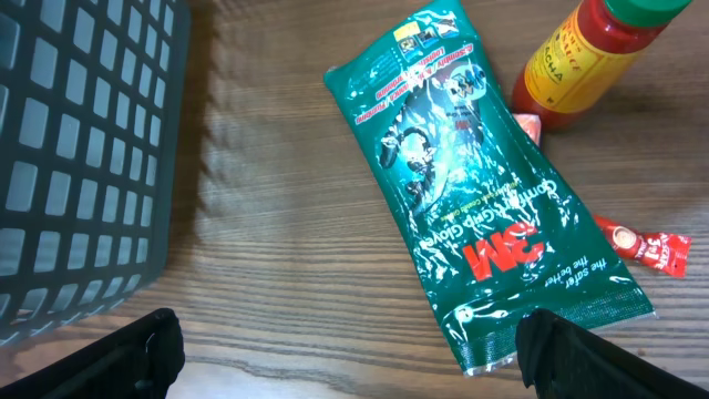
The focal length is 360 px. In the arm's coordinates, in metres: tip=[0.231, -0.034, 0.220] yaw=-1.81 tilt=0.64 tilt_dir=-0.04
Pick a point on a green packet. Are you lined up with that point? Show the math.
Green packet: pixel (513, 254)
Where the gripper would land if lowered vertically: (390, 282)
Offset right in the image ≈ 0.095 m
Offset up in the image ≈ 0.025 m
Image right, in the arm's axes = (cos(yaw), sin(yaw)) = (cos(-1.81), sin(-1.81)) = (-0.237, -0.972)
Image up, in the arm's axes = (-sin(yaw), cos(yaw)) = (0.972, -0.237)
Move = offset right × image right + offset up × image up = 0.095 × (-0.237, -0.972) + 0.025 × (0.972, -0.237) = (0.002, -0.098) m
Goal = tip + move = (0.231, -0.034) + (0.002, -0.098) = (0.233, -0.132) m
Distance to move = √(0.002² + (-0.098)²) = 0.098 m
Lined up (within 0.02 m)? 0.098 ≥ 0.02, so no
